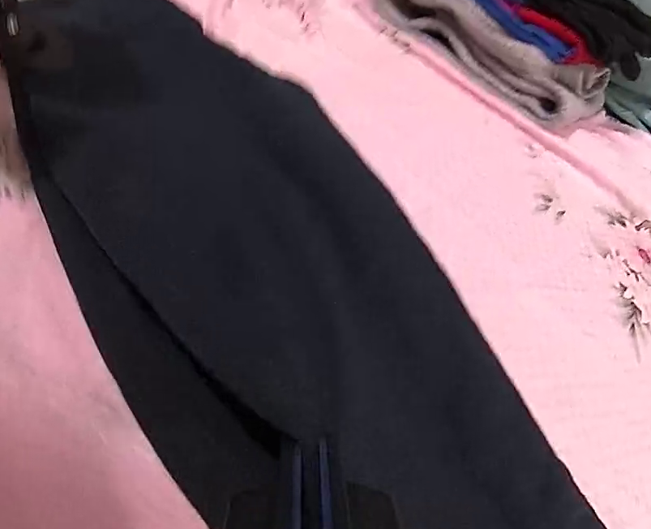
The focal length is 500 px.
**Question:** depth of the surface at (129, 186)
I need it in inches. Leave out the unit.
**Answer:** 8.6

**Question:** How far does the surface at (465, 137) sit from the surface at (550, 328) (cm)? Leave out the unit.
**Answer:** 18.9

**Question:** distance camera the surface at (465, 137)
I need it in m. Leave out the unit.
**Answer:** 0.399

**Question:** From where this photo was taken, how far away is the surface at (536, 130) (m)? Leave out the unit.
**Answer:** 0.434

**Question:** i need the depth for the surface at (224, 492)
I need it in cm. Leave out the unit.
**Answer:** 14.8

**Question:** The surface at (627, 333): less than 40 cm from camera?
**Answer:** yes

